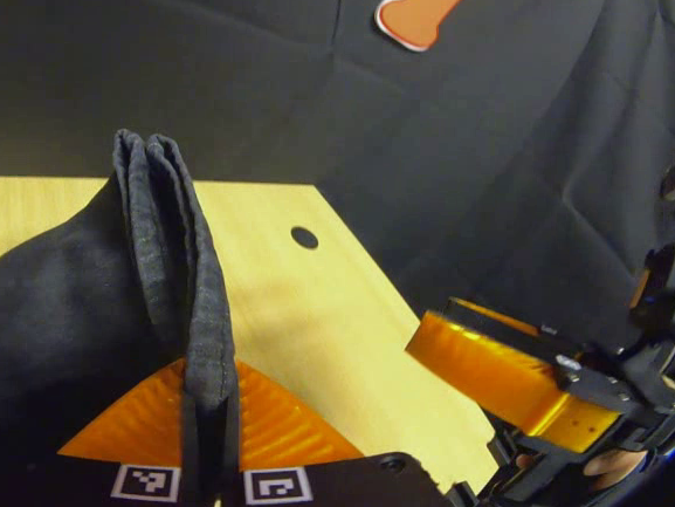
Q: Range to the point at (1, 98) in centimetres?
A: 22.8
Q: Range to the point at (271, 67) in centimetres?
A: 39.3
Q: Range to the point at (140, 472) in centimetres?
A: 6.2
Q: Range to the point at (202, 0) in centimetres?
A: 26.4
